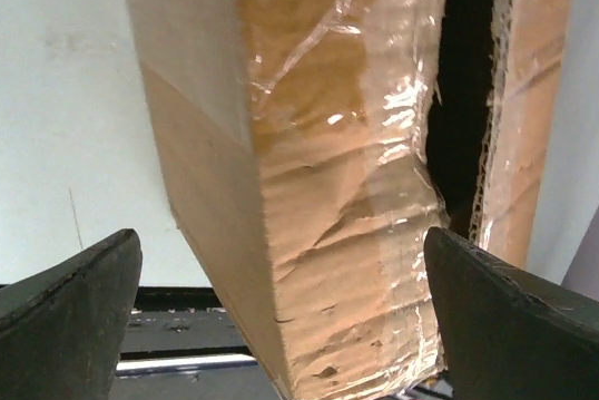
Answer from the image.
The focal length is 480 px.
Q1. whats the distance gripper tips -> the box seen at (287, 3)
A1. 69 millimeters

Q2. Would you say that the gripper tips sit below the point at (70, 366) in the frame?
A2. no

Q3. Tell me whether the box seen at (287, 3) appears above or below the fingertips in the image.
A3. above

